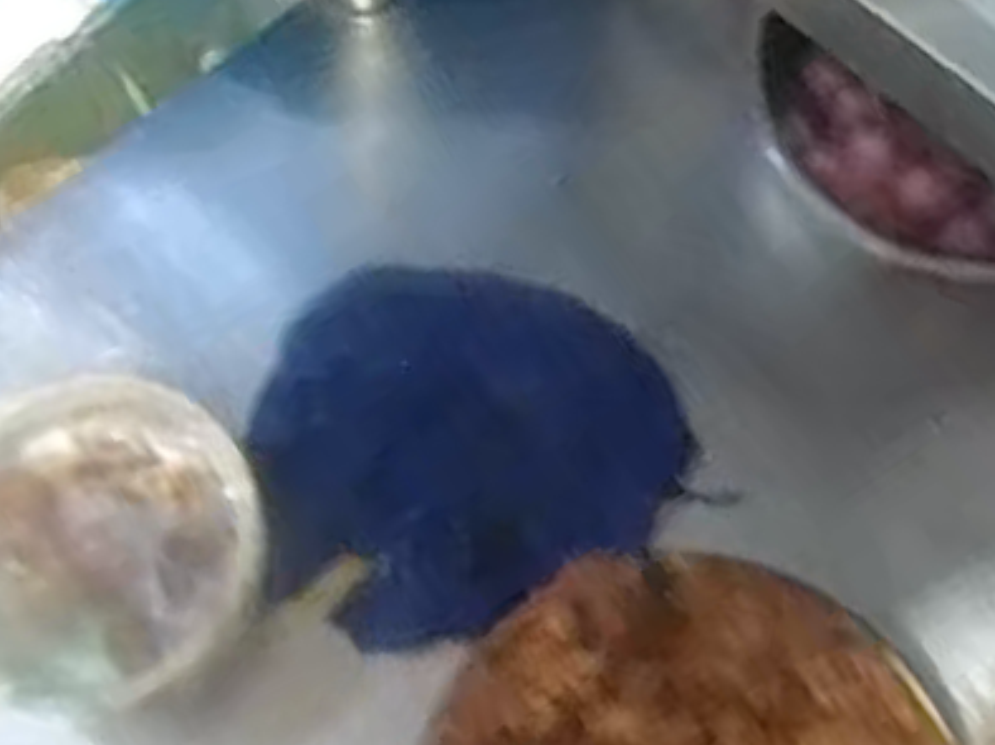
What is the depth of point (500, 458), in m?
0.75
